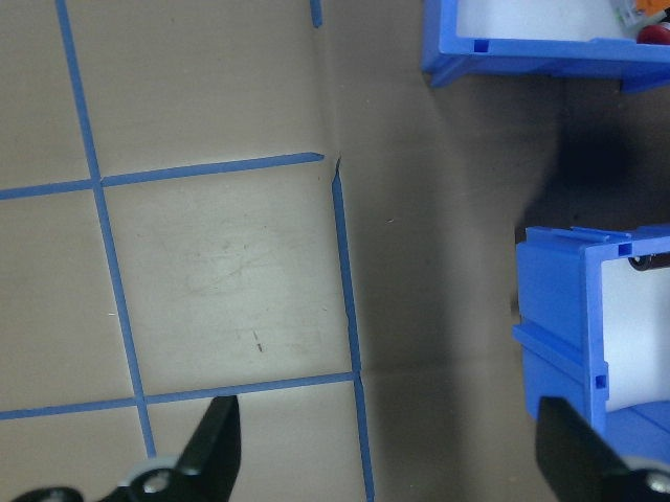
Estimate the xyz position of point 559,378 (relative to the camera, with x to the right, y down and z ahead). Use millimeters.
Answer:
(189, 109, 416)

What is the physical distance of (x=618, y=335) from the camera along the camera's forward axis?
1.692 feet

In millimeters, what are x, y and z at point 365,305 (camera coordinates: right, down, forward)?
(28, 58, 517)

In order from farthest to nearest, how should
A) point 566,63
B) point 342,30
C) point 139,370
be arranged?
point 139,370 → point 342,30 → point 566,63

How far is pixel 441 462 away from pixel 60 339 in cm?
44.1

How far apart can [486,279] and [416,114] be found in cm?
18.7

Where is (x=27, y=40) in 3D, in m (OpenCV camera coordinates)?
(-0.302, -0.205, 0.467)

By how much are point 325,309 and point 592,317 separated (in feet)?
0.843

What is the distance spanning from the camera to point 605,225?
50.6cm

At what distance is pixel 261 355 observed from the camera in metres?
0.525

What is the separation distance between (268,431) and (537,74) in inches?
18.50

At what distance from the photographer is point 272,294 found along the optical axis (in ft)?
1.687

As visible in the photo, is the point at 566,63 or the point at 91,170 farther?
the point at 91,170

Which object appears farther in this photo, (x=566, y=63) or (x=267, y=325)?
(x=267, y=325)

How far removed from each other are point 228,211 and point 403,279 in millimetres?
196

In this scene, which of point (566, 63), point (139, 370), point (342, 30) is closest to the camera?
point (566, 63)

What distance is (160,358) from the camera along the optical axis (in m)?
0.525

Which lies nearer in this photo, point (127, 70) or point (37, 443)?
point (127, 70)

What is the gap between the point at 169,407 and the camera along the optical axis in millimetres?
534

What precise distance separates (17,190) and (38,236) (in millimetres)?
50

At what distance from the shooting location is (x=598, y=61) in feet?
1.190

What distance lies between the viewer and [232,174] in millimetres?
492

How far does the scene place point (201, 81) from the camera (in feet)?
1.563
